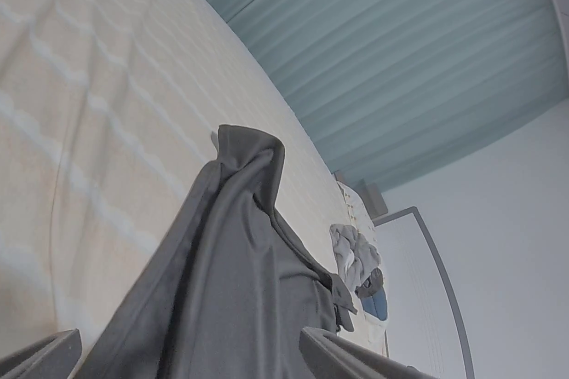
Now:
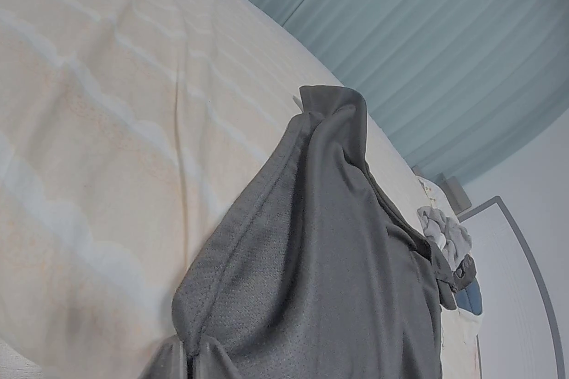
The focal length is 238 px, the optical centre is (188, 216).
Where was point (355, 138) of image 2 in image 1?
[268, 183]
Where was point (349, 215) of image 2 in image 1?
[241, 280]
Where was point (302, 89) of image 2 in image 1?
[221, 128]
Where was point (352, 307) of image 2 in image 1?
[224, 378]
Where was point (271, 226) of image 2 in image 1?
[144, 333]
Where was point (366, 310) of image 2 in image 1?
[241, 376]
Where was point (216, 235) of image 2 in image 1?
[85, 362]
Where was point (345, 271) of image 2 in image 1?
[222, 347]
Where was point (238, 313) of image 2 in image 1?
out of view
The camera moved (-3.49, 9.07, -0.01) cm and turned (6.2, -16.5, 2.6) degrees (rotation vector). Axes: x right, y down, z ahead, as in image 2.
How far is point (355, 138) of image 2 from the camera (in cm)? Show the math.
In image 1: (268, 183)
Lens distortion: too large to triangulate
Estimated depth ≈ 28.2 cm
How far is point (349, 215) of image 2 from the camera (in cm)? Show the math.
In image 1: (241, 280)
Lens distortion: too large to triangulate
Estimated depth ≈ 21.2 cm
